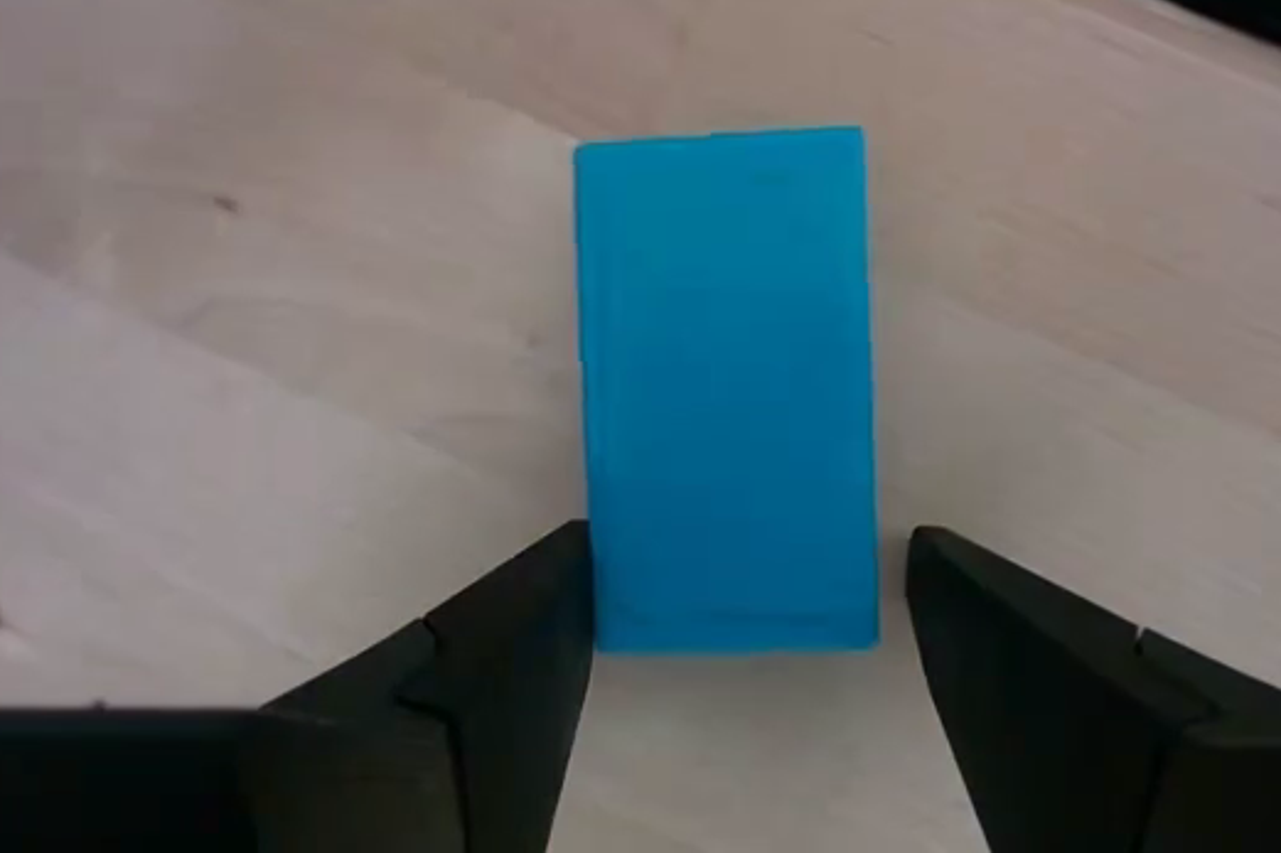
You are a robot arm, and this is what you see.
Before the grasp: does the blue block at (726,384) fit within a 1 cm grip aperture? No
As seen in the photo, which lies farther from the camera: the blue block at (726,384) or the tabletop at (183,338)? The tabletop
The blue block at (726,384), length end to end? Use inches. 2 in
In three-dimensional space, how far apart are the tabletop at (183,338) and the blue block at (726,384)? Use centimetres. 8 cm
